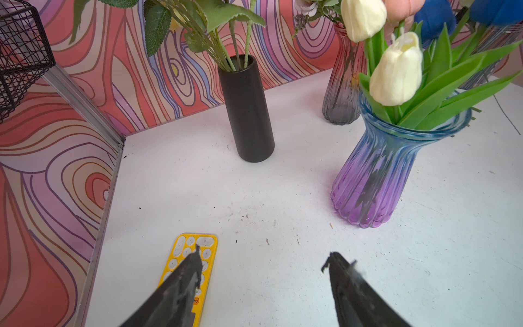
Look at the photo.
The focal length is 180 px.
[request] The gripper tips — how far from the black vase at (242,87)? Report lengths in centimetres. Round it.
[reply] Around 29 centimetres.
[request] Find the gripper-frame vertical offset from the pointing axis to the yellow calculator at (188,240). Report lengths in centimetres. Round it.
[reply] 20 centimetres down.
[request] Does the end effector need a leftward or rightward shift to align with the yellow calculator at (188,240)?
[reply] Left.
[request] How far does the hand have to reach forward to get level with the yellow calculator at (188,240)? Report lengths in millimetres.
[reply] Around 189 millimetres.
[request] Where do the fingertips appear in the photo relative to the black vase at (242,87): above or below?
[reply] Below.
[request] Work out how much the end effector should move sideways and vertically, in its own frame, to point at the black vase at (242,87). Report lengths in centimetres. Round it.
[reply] 4 centimetres left / 5 centimetres up.
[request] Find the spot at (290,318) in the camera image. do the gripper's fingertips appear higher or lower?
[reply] Higher.
